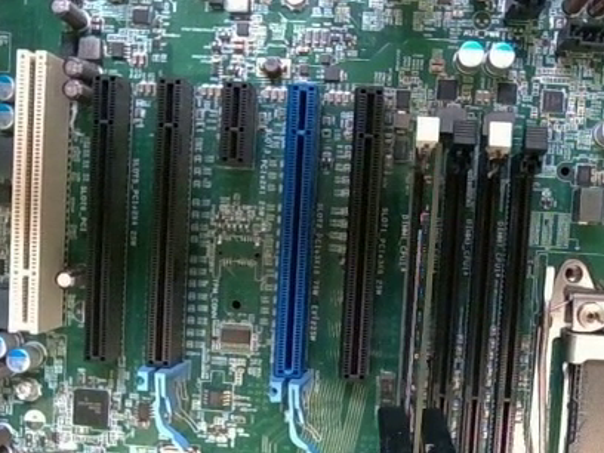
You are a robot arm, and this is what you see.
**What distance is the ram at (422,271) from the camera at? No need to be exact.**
It's roughly 0.18 metres from the lens.

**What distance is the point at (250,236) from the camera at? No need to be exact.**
It's roughly 0.19 metres from the lens.

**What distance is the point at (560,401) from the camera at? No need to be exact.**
It's roughly 0.17 metres from the lens.

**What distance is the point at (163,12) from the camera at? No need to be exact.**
It's roughly 0.20 metres from the lens.

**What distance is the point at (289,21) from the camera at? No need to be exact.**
It's roughly 0.19 metres from the lens.

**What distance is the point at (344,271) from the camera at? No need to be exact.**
It's roughly 0.18 metres from the lens.

